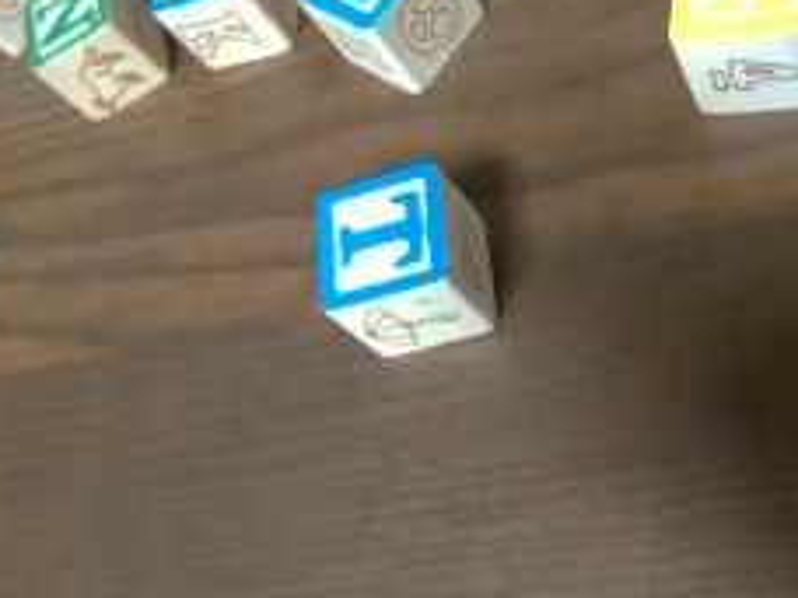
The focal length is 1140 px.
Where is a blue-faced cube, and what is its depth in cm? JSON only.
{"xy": [404, 267], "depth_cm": 24.1}
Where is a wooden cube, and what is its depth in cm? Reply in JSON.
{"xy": [761, 12], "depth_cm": 22.4}
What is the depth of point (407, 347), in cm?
26.5
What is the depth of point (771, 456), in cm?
22.1
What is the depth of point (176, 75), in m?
0.343
